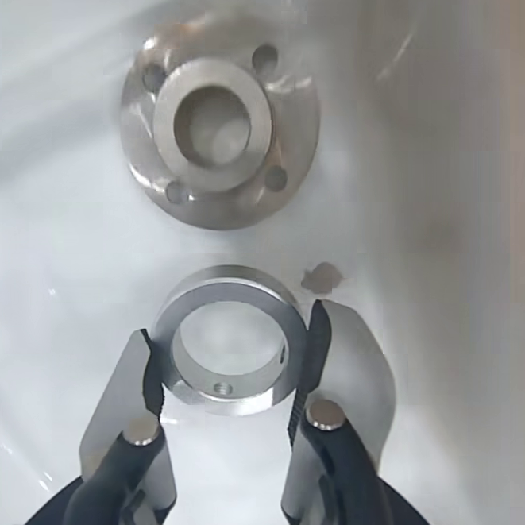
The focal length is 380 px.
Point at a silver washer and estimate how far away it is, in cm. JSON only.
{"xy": [250, 393], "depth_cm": 12.4}
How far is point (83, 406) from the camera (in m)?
0.158
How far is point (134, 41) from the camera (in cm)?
10.6
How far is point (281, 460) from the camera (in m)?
0.172
